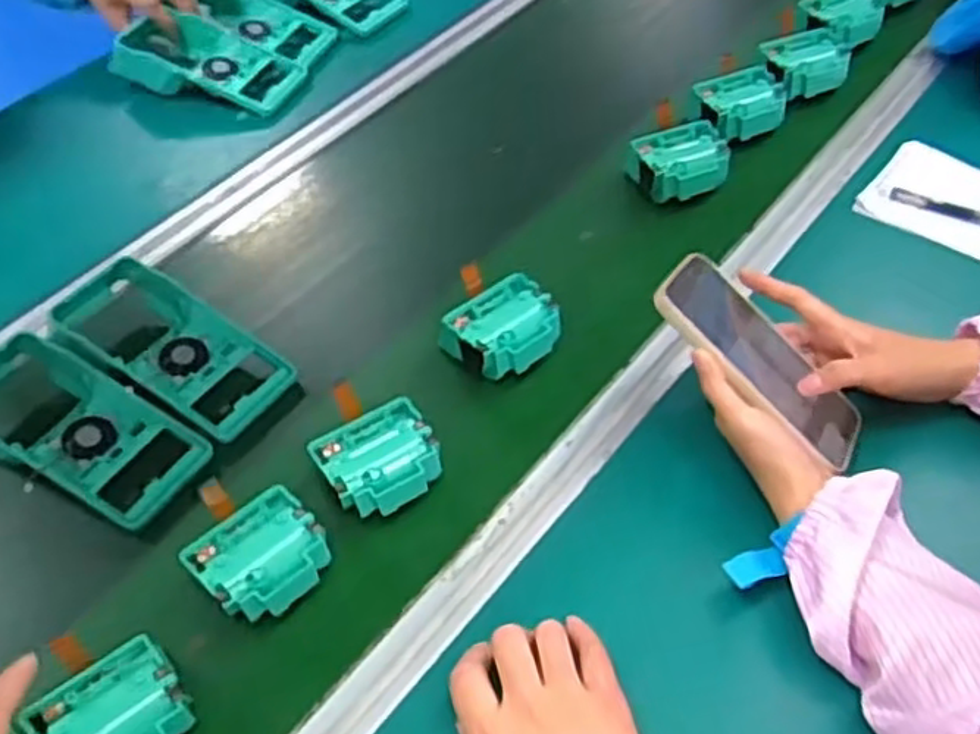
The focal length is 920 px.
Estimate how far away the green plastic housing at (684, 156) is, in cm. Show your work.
Opposite edges: (626, 160), (730, 160)
Actual size parallel to the image plane ≈ 9.2 cm
Apparent size = 730 − 626 = 104 px
Distance from the camera = focal length × actual size ÷ apparent size = 920 × 9.2 ÷ 104 = 81.4 cm
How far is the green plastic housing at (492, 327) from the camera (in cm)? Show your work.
Opposite edges: (454, 359), (552, 296)
Actual size parallel to the image plane ≈ 8.7 cm
Apparent size = √((552 − 454)² + (359 − 296)²) = 117 px
Distance from the camera = focal length × actual size ÷ apparent size = 920 × 8.7 ÷ 117 = 68.4 cm
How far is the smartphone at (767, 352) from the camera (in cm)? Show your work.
Opposite edges: (671, 273), (852, 455)
Actual size parallel to the image plane ≈ 16.9 cm
Apparent size = √((852 − 671)² + (455 − 273)²) = 257 px
Distance from the camera = focal length × actual size ÷ apparent size = 920 × 16.9 ÷ 257 = 60.5 cm
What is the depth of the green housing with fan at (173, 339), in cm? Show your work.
Opposite edges: (80, 288), (270, 409)
Actual size parallel to the image plane ≈ 17.3 cm
Apparent size = √((270 − 80)² + (409 − 288)²) = 225 px
Distance from the camera = focal length × actual size ÷ apparent size = 920 × 17.3 ÷ 225 = 70.7 cm
